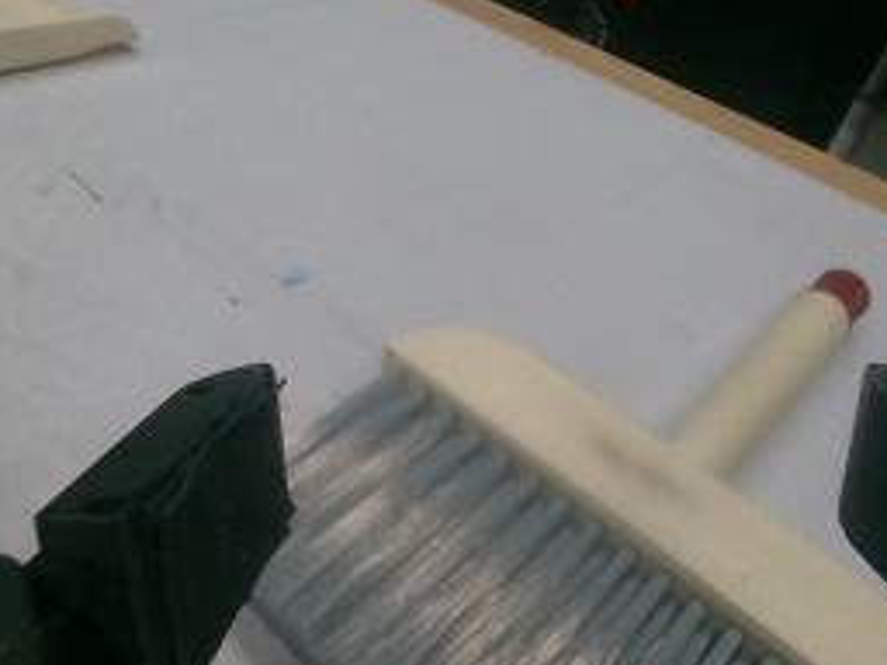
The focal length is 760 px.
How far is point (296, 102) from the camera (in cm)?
34.5
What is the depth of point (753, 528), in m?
0.180
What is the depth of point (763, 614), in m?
0.164
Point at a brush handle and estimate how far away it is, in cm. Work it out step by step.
Position in the image: (753, 393)
Edges: (750, 349), (800, 393)
Size in pixels = sqrt((800 - 750)^2 + (393 - 349)^2) = 67 px
True size: about 2.1 cm
Depth = focal length * true size / size in pixels = 760 * 2.1 / 67 = 23.8 cm
